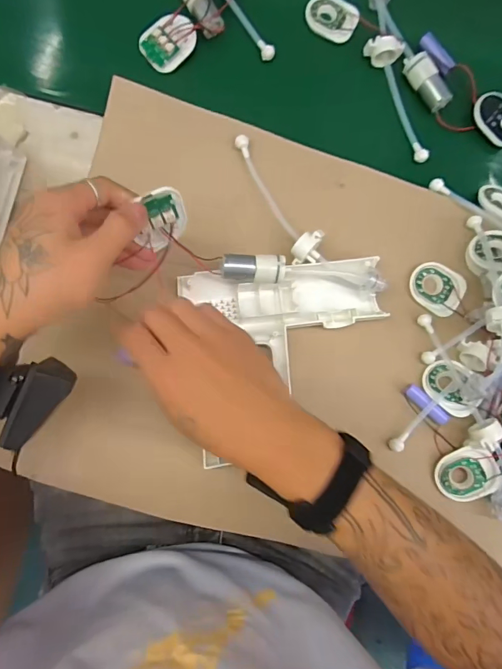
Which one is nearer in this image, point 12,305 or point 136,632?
point 12,305

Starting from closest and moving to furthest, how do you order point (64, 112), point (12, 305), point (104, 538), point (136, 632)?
point (12, 305) → point (136, 632) → point (64, 112) → point (104, 538)

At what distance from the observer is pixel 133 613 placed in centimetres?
34.5

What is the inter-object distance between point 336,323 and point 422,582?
0.231 m

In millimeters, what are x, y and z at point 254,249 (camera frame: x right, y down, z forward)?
(3, -89, 461)

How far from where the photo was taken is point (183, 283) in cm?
41.3

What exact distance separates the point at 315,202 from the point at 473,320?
0.670 feet

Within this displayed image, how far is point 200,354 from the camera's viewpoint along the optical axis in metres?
0.300

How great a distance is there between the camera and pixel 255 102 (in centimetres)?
50.4

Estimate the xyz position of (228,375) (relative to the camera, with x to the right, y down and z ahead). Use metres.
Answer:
(-0.016, 0.029, 0.299)

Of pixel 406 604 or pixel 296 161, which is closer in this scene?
pixel 406 604

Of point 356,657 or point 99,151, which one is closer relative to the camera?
point 356,657

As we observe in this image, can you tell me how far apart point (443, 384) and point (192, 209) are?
32.0 centimetres

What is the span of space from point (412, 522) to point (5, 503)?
71.3 centimetres

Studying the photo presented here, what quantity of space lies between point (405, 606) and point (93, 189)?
0.366m

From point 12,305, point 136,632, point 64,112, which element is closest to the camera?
point 12,305

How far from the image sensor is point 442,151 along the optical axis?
19.59 inches

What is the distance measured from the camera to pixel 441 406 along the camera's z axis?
438 mm

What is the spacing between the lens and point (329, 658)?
1.068 ft

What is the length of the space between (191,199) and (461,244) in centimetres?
29.1

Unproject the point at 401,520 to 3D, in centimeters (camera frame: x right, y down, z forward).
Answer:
(10.1, 12.6, 29.2)

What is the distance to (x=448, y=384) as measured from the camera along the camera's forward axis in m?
0.447

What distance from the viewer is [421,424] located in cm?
44.0
